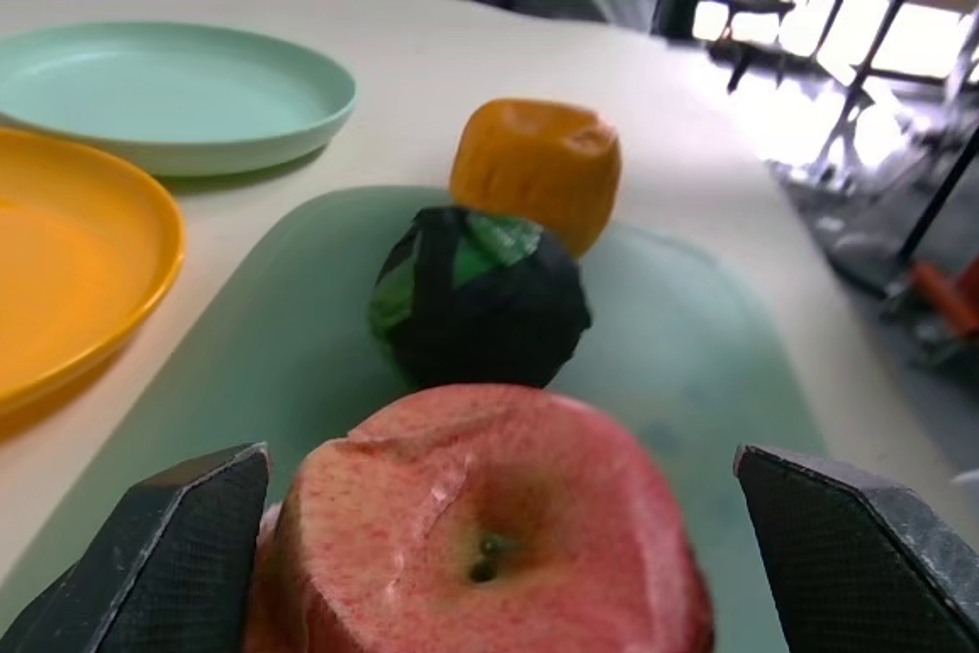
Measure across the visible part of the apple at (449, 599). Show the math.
Real size ≈ 6.0 cm
Endpoints: (251, 599), (708, 599)
Size in pixels = 708 − 251 = 457 px
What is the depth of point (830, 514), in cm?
7.8
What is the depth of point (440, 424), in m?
0.10
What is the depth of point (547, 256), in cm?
17.9
